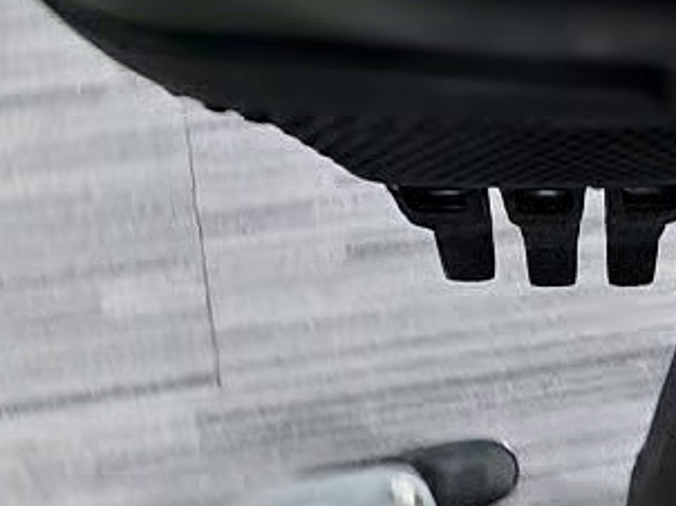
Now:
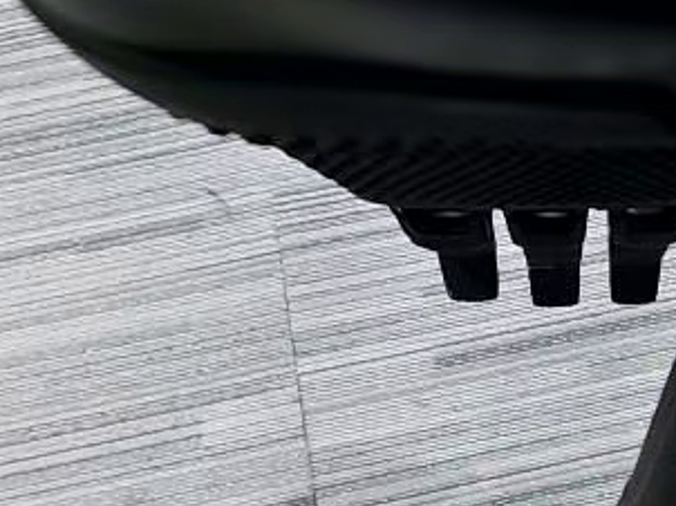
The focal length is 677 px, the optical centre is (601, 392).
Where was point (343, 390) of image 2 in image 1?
[250, 273]
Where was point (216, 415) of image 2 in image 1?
[116, 288]
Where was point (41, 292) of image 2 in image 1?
out of view
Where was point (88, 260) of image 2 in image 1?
out of view
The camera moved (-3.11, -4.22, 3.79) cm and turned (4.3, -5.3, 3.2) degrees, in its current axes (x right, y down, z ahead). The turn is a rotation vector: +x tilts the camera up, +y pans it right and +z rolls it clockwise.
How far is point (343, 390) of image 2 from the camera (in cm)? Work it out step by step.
Same point in image 1: (250, 273)
Lens distortion: small
Corrected for the turn = (250, 273) rotated by (-4.3, 5.3, -3.2) degrees = (324, 346)
Parallax in y = 346 - 390 = -44 px
Pixels from centre = 346 - 392 = -46 px
Depth = (focal length * move down - pixels from centre * move ahead) / parallax = (677 * (-4.22) - (-46) * 3.79) / (-44) = (-2856.94 - (-174.34)) / (-44) = -2682.6 / (-44) = 61.0 cm
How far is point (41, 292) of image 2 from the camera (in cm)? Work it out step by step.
Same point in image 1: out of view, so can't triangulate
Depth ~ 62.8 cm
